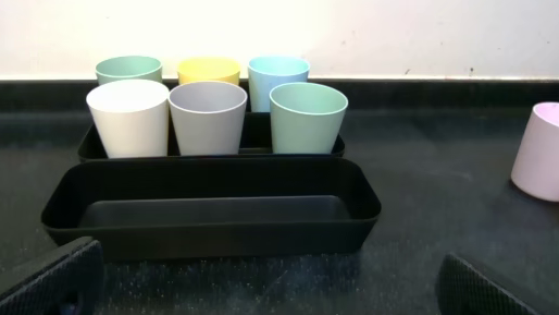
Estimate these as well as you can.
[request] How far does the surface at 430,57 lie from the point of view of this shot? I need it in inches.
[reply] Around 20.3 inches.
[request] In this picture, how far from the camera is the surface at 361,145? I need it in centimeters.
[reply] 44.3 centimeters from the camera.
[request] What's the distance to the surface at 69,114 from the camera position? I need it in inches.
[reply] It's 18.2 inches away.
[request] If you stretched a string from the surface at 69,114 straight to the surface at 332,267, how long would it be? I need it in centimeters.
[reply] Straight line: 40.5 centimeters.
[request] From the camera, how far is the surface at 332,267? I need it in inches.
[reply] That's 11.0 inches.
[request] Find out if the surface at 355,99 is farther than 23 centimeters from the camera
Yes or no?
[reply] yes
